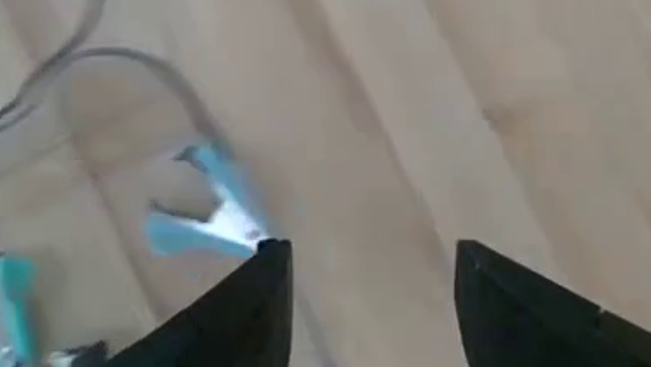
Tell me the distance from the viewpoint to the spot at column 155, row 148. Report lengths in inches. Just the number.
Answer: 10.8
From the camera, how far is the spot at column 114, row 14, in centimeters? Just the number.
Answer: 27.6
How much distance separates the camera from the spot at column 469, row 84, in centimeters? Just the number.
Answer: 26.9
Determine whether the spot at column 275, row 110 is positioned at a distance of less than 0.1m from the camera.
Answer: Nope
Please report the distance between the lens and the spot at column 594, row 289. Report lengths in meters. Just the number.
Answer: 0.266
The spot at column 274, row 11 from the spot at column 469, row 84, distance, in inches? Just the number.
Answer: 4.0
